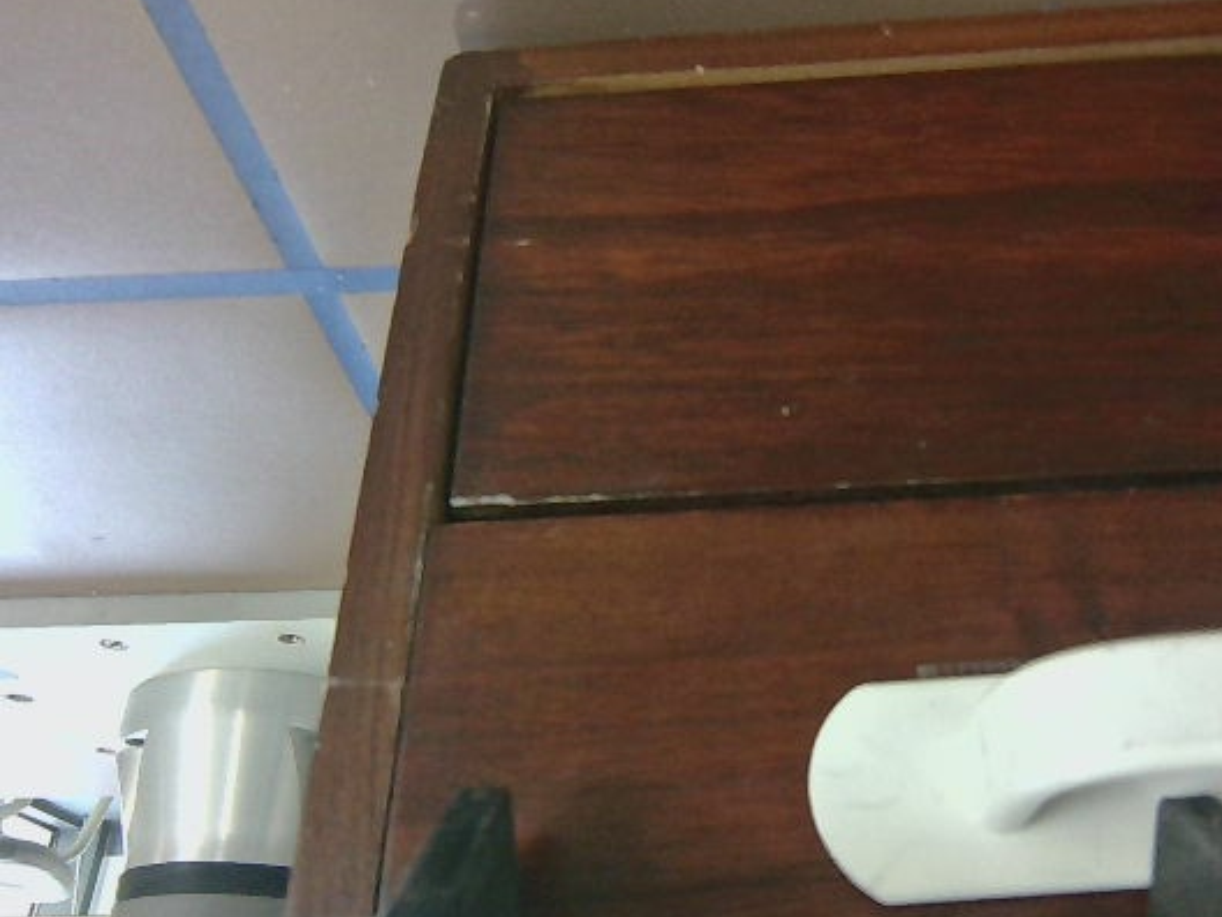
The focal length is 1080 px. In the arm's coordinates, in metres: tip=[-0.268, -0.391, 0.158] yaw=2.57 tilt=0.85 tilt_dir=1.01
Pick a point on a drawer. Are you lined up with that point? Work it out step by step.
Drawer: at (649, 737)
Where the gripper would land if lowered straight down: (803, 60)
Error right in the image ≈ -0.027 m
Error up in the image ≈ 0.007 m, ignoring height (the point only appears below the landing spot because of the viewpoint)
Image right, in the arm's axes = (cos(yaw), sin(yaw)) = (cos(2.57), sin(2.57)) = (-0.841, 0.541)
Image up, in the arm's axes = (-sin(yaw), cos(yaw)) = (-0.541, -0.841)
Move = error right · image right + error up · image up = -0.027 · (-0.841, 0.541) + 0.007 · (-0.541, -0.841) = (0.019, -0.020) m
Target = tip + move = (-0.268, -0.391) + (0.019, -0.020) = (-0.249, -0.411) m
Distance to move = √(0.019² + (-0.020)²) = 0.028 m
Lined up (within 0.02 m)? 0.028 ≥ 0.02, so no
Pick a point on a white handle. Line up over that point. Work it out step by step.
White handle: at (1112, 749)
Where the gripper would land if lowered straight down: (803, 60)
Error right in the image ≈ 0.032 m
Error up in the image ≈ 0.031 m, ignoring height (the point only appears below the landing spot because of the viewpoint)
Image right, in the arm's axes = (cos(yaw), sin(yaw)) = (cos(2.57), sin(2.57)) = (-0.841, 0.541)
Image up, in the arm's axes = (-sin(yaw), cos(yaw)) = (-0.541, -0.841)
Move = error right · image right + error up · image up = 0.032 · (-0.841, 0.541) + 0.031 · (-0.541, -0.841) = (-0.044, -0.009) m
Target = tip + move = (-0.268, -0.391) + (-0.044, -0.009) = (-0.312, -0.400) m
Distance to move = √((-0.044)² + (-0.009)²) = 0.045 m
Lined up before moving (within 0.02 m)? 0.045 ≥ 0.02, so no
